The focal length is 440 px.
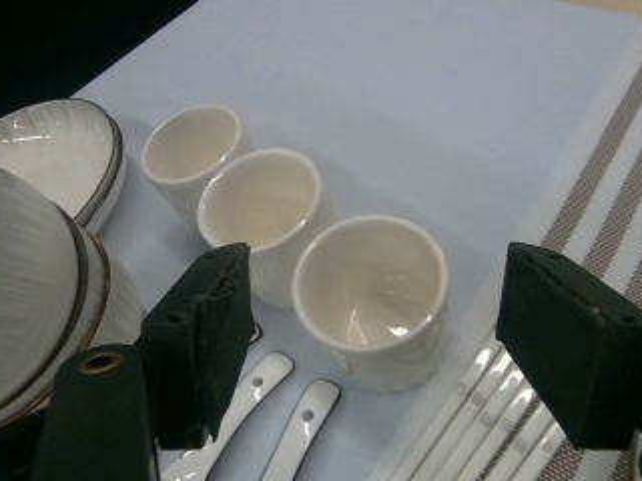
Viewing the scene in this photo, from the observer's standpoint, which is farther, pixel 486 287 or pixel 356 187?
pixel 356 187

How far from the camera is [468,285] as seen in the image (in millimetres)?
233

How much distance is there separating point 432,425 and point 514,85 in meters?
0.238

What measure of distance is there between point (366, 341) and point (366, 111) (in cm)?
17.9

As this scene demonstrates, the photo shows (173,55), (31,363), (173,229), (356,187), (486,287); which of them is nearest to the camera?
(31,363)

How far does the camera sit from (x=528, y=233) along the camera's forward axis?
24.0 centimetres

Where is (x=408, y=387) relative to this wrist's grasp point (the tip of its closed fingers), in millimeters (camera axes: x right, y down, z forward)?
(30, 65, 98)

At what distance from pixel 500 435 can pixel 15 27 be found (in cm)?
76.3

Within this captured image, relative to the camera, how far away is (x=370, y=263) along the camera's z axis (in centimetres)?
21.1

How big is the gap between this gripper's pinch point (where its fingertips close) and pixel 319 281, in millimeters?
88

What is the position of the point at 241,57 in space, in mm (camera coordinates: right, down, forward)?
(-74, -172, 409)

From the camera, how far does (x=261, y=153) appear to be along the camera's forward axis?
0.229m

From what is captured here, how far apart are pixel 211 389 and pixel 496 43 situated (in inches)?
13.73

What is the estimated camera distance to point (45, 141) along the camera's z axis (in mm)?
382

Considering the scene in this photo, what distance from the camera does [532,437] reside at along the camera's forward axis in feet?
0.611

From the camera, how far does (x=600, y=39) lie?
306 millimetres

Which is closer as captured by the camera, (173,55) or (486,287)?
(486,287)

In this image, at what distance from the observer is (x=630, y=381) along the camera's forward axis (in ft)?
0.227

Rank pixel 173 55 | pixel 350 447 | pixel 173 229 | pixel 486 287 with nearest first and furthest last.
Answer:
1. pixel 350 447
2. pixel 486 287
3. pixel 173 229
4. pixel 173 55

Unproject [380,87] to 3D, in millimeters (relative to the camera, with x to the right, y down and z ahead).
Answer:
(46, -119, 338)

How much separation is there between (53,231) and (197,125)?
0.377 ft

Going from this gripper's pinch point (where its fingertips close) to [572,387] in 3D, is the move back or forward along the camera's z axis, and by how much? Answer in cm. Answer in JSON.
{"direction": "back", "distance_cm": 3.6}

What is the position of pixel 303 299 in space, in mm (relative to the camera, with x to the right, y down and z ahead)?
(-7, 24, 181)

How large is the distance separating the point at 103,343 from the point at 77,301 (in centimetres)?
2.6

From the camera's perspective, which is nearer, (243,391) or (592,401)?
(592,401)

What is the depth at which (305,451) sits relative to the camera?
209 millimetres

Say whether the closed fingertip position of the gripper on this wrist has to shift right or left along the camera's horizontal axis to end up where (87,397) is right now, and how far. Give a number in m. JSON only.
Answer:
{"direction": "left", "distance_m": 0.045}
